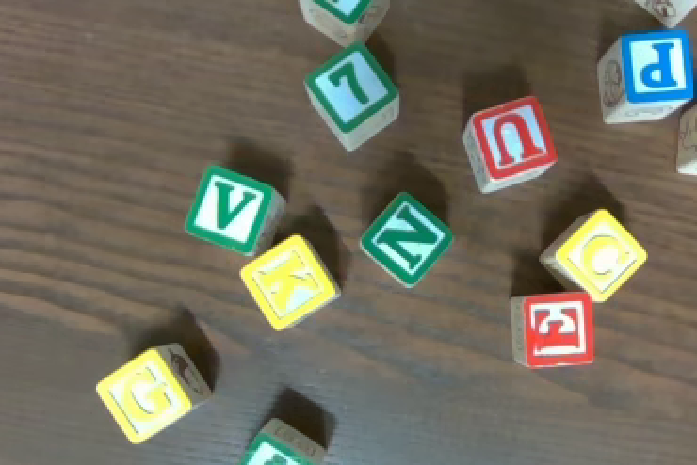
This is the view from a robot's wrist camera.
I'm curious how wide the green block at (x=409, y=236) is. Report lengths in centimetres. It measures about 3.0 cm.
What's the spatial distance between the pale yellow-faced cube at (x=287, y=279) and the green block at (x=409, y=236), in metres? Around 0.054 m.
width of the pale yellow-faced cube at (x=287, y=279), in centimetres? Something like 3.0 cm.
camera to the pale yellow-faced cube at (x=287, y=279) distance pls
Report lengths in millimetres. Depth: 254 mm.
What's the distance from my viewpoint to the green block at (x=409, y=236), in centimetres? About 25.6 cm.
